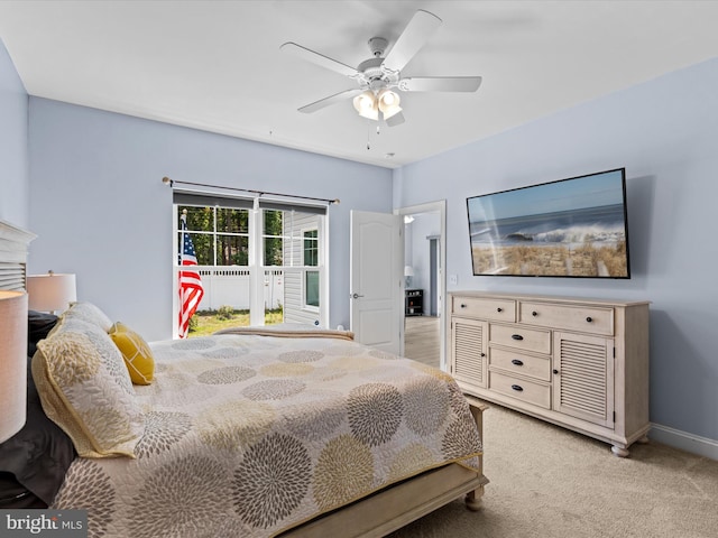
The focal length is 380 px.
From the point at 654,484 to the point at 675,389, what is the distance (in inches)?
32.7

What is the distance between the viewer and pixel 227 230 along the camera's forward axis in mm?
4121

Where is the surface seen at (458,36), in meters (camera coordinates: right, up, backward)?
(0.60, 1.40, -2.26)

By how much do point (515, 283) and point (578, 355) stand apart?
108 cm

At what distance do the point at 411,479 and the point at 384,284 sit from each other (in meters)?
3.27

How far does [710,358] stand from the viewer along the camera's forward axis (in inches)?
101

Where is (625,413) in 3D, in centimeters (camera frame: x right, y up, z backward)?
(183, -99, -257)

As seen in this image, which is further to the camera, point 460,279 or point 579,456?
point 460,279

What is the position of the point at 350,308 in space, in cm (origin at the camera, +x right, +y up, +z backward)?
(-11, -50, -470)

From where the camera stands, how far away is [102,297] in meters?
3.35

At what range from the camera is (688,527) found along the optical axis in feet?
6.17

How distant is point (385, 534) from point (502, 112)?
333 centimetres

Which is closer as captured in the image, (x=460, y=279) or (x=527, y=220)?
(x=527, y=220)

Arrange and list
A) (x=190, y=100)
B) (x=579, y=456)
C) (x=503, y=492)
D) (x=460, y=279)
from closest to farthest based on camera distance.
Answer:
(x=503, y=492)
(x=579, y=456)
(x=190, y=100)
(x=460, y=279)

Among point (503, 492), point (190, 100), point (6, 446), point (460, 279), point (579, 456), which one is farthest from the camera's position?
point (460, 279)

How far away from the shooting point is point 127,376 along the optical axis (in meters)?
1.52

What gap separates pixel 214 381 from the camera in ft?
6.00

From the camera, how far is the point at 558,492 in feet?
7.14

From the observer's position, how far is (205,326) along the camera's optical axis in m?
4.01

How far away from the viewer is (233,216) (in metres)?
4.15

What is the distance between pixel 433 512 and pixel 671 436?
2.02 m

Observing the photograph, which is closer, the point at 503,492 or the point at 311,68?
the point at 503,492

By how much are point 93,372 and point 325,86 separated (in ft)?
8.21
